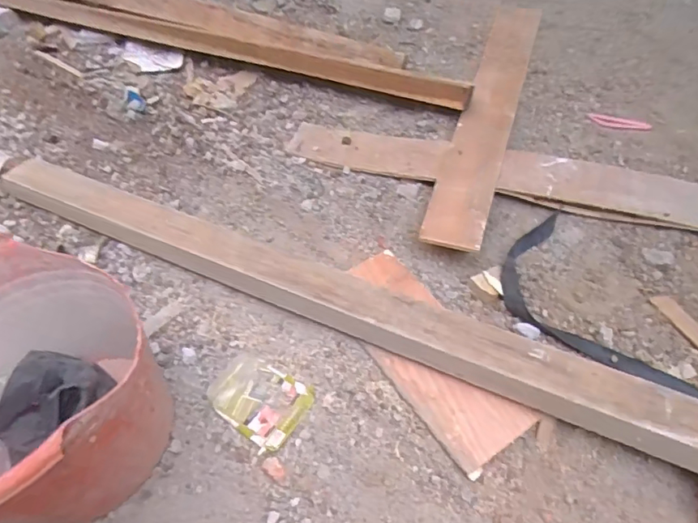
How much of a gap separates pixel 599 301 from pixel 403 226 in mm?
285

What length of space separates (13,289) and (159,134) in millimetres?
443

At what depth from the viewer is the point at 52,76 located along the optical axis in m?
1.053

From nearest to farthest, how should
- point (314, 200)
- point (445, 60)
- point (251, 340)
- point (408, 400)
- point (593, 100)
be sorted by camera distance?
point (408, 400), point (251, 340), point (314, 200), point (593, 100), point (445, 60)

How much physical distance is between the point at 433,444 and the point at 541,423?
0.127 meters

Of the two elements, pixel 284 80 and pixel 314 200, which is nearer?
pixel 314 200

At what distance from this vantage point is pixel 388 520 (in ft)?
1.768

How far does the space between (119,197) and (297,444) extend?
0.443 m

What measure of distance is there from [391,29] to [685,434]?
92.7cm

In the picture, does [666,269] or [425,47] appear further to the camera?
[425,47]

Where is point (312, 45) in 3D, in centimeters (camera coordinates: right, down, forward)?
(-6.8, -40.6, 99.4)

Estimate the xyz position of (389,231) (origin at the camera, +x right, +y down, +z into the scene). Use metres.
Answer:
(0.060, -0.045, 0.777)

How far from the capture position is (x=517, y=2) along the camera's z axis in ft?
3.740

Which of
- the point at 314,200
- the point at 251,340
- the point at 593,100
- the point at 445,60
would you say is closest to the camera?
the point at 251,340

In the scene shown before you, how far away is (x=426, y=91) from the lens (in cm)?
90.1

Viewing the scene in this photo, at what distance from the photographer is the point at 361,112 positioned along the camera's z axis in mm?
941

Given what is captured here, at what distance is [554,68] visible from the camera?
997 millimetres

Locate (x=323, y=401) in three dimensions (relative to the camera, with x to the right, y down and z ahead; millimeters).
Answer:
(-30, 163, 616)

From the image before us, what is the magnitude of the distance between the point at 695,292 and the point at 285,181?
60.0 centimetres

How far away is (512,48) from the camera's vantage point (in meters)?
1.038

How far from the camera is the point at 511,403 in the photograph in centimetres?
58.9

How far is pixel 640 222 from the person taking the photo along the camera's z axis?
29.14 inches
